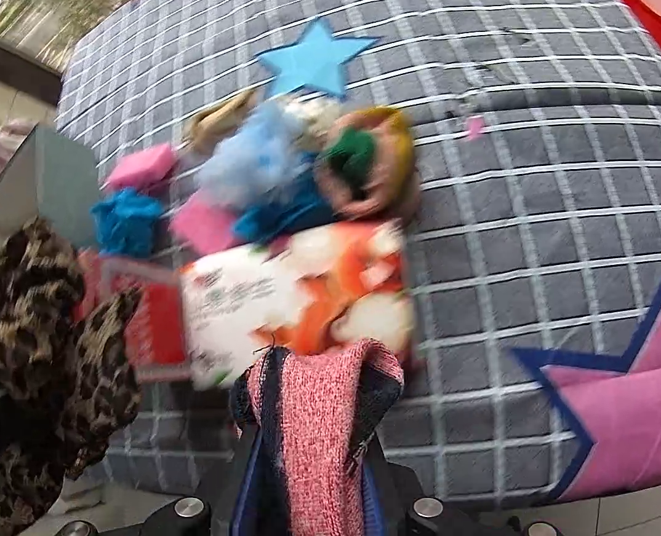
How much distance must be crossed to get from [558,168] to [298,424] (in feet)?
0.890

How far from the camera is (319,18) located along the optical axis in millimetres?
347

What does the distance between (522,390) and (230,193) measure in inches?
9.05

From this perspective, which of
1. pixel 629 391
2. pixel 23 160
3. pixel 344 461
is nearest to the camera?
pixel 344 461

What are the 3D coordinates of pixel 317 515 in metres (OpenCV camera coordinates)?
(-0.003, 0.065, 0.085)

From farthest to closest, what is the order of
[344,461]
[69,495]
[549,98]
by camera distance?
1. [69,495]
2. [549,98]
3. [344,461]

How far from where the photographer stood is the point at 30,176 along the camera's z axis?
387 millimetres

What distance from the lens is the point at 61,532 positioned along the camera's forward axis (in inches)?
2.01

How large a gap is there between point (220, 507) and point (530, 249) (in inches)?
10.01

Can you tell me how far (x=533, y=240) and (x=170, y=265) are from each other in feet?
1.022

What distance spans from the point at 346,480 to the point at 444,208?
22.5 centimetres

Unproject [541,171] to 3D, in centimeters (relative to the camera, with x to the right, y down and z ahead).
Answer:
(16.1, -8.1, 25.5)

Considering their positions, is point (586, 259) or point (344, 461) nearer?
point (344, 461)

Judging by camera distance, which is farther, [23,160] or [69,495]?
[69,495]

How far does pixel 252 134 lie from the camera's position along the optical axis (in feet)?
0.738

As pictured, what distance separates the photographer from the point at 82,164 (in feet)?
1.240

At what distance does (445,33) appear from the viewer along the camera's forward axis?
30.0 cm

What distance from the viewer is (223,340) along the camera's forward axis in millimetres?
234

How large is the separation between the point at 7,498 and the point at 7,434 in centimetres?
4.0

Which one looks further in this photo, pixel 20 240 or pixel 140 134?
pixel 140 134

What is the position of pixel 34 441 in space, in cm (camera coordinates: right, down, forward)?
(-10.0, 5.3, 8.8)

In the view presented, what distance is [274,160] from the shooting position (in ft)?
0.713

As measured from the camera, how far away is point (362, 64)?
31.9 cm
